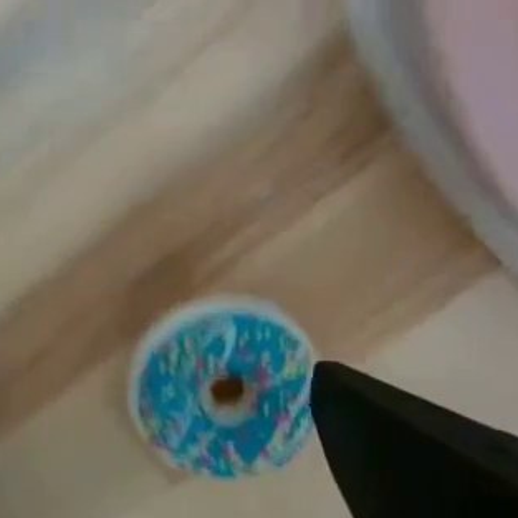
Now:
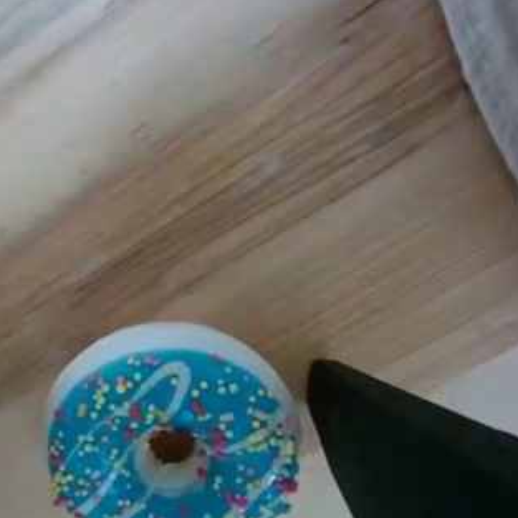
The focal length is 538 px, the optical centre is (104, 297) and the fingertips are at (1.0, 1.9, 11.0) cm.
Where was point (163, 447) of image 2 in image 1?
[221, 391]
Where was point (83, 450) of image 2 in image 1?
[166, 398]
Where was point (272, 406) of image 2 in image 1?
[296, 344]
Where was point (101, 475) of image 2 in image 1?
[183, 416]
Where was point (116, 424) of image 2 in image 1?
[188, 375]
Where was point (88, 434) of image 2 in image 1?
[168, 385]
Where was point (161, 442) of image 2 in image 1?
[219, 388]
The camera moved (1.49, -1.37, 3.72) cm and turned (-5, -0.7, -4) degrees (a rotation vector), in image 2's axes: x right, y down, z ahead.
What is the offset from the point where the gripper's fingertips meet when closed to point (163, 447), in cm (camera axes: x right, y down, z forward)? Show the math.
Same point in image 1: (221, 391)
Lens distortion: small
Corrected for the turn = (221, 391) rotated by (5, 0.7, 4) degrees = (221, 351)
Parallax in y = 351 - 447 = -96 px
Pixels from centre = 351 - 297 = 54 px
Depth = (focal length × move down - pixels from centre × move ahead) / parallax = (538 × (-1.37) - 54 × 3.72) / (-96) = (-737.06 - 200.88) / (-96) = -937.94 / (-96) = 9.8 cm
Right of the camera = (x - centre x) × depth / focal length = (163 - 104) × 9.8 / 538 = 1.1 cm
Down from the camera = (y - centre y) × depth / focal length = (447 - 297) × 9.8 / 538 = 2.7 cm
From the fingertips = (right, down, depth) - fingertips = (1.1, 2.7, 9.8) - (1.0, 1.9, 11.0) = (0.1, 0.8, -1.2) cm
Would closing now pinch that exact spot? yes
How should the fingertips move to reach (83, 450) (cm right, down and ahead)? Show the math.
Same point in image 1: (166, 398)
Lens distortion: small
Corrected for the turn = (166, 398) rotated by (5, 0.7, 4) degrees = (166, 354)
Parallax in y = 354 - 450 = -96 px
Pixels from centre = 354 - 297 = 57 px
Depth = (focal length × move down - pixels from centre × move ahead) / parallax = (538 × (-1.37) - 57 × 3.72) / (-96) = (-737.06 - 212.04) / (-96) = -949.1 / (-96) = 9.9 cm
Right of the camera = (x - centre x) × depth / focal length = (83 - 104) × 9.9 / 538 = -0.4 cm
Down from the camera = (y - centre y) × depth / focal length = (450 - 297) × 9.9 / 538 = 2.8 cm
From the fingertips = (right, down, depth) - fingertips = (-0.4, 2.8, 9.9) - (1.0, 1.9, 11.0) = (-1.4, 0.9, -1.1) cm
Would closing now pinch that exact spot? yes
